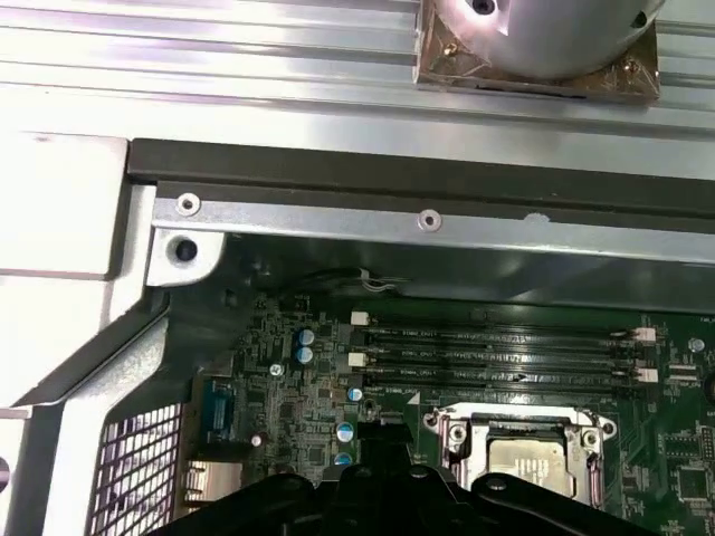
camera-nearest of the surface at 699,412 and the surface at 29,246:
the surface at 29,246
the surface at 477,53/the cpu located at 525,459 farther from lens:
the surface at 477,53
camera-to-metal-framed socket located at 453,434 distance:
8.9 in
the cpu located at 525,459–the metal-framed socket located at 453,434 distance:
1.5 in
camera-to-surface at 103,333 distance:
3.4 in
